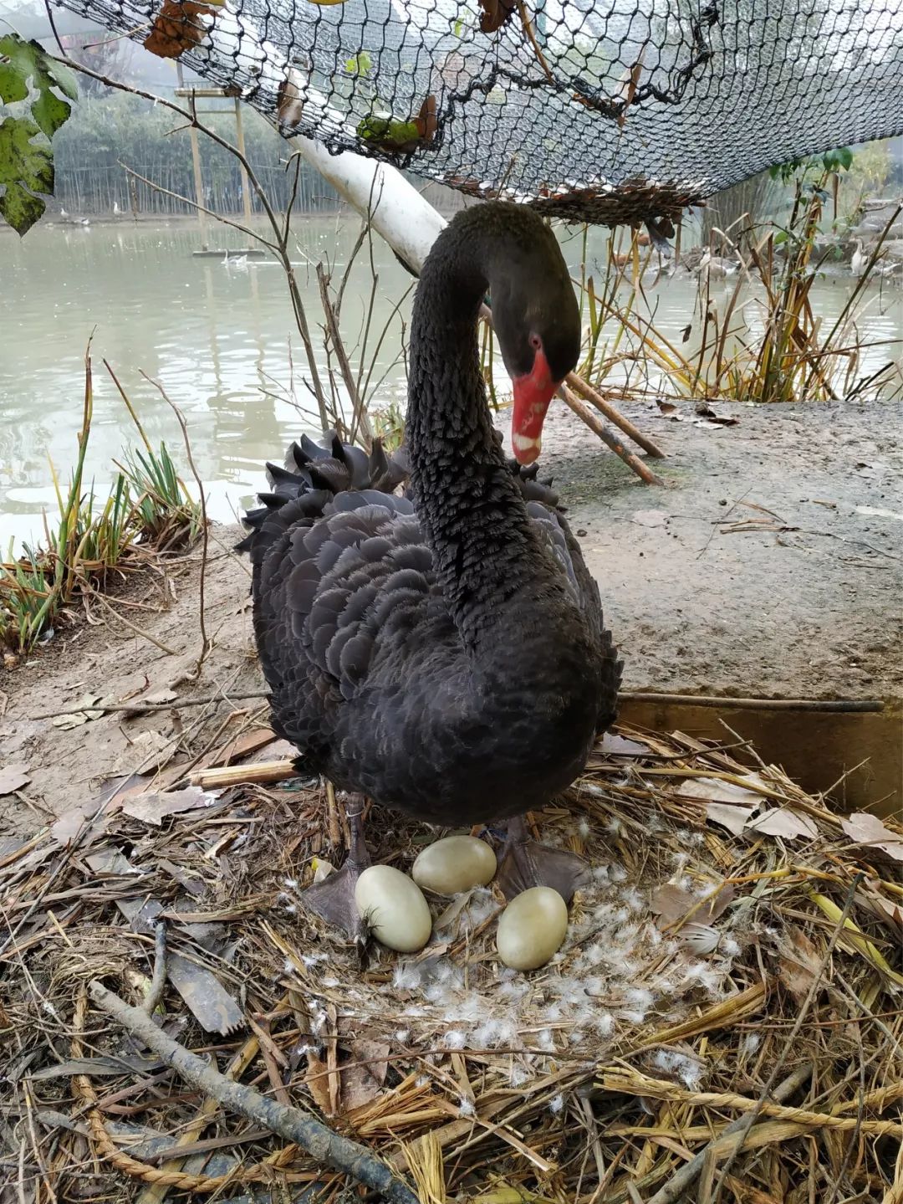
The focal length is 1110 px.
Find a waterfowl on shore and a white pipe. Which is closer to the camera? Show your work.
Waterfowl on shore: pixel (441, 576), depth: about 103.0 cm
White pipe: pixel (379, 199), depth: about 142.9 cm
Compare the depths: 103.0 < 142.9
Closer to the camera: waterfowl on shore
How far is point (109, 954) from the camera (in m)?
1.048
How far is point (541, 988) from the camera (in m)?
1.011
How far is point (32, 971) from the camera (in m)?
1.043
